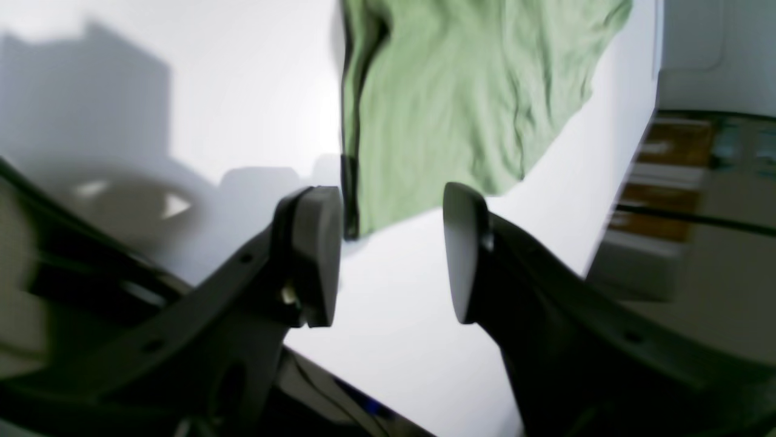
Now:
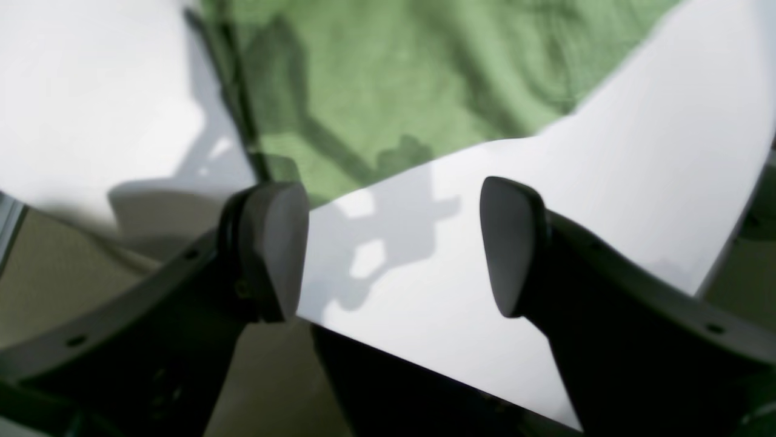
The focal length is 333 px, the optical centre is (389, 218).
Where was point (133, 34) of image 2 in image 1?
[192, 17]
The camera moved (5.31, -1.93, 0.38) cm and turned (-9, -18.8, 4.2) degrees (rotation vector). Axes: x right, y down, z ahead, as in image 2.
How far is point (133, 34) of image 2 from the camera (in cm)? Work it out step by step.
In image 1: (192, 17)
Lens distortion: small
Without the rotation = (192, 17) rotated by (9, 18.8, -4.2) degrees = (292, -16)
Disparity in x = 292 - 133 = 159 px
Pixels from centre = 292 - 389 = -97 px
Depth = (focal length * move right - pixels from centre * move ahead) / disparity = (333 * 5.31 - (-97) * 0.38) / 159 = (1768.23 - (-36.86)) / 159 = 1805.09 / 159 = 11.4 cm
